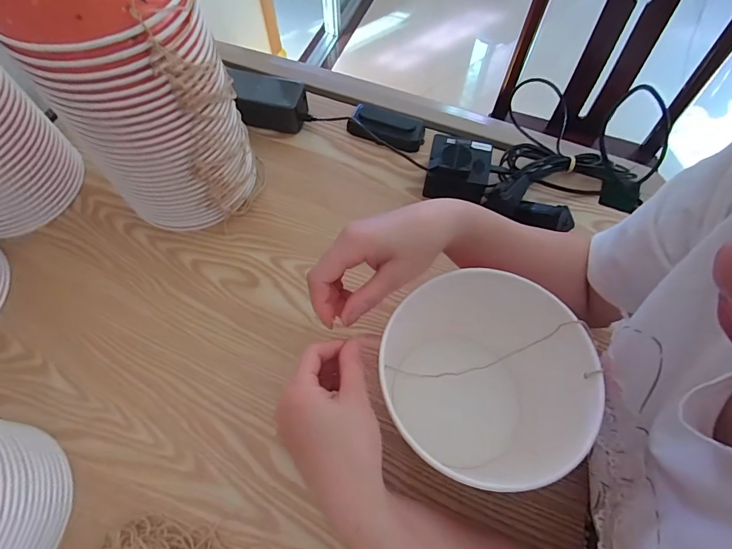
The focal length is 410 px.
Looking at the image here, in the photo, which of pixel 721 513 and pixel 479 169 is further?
pixel 479 169

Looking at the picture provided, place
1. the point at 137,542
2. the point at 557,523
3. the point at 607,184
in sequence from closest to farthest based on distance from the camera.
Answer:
the point at 137,542
the point at 557,523
the point at 607,184

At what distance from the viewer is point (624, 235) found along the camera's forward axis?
1.114ft

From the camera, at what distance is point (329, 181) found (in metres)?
0.542

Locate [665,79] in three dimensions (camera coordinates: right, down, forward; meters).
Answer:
(0.705, -0.457, 0.953)

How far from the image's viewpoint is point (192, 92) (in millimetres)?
360

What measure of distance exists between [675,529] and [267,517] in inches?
12.35

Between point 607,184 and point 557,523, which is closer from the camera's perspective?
point 557,523

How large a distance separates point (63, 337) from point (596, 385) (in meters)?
0.518

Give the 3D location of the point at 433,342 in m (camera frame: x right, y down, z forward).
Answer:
(0.072, 0.073, 0.435)

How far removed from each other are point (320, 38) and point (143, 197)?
1.680m

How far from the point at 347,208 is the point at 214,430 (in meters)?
0.296

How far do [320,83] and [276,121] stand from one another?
12.0 cm

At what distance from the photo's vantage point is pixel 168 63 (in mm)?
327

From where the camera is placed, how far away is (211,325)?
453 millimetres

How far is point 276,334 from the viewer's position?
1.477 feet

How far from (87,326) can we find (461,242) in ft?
1.338

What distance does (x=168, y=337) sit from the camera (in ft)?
1.459

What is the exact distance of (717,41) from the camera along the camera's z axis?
884 millimetres

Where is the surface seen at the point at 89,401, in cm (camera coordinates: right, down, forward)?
(-28.1, 13.0, 41.4)

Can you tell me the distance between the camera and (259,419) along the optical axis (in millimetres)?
408

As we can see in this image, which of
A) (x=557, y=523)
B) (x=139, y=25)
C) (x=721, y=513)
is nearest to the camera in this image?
(x=721, y=513)

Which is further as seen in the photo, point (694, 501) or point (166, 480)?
point (166, 480)
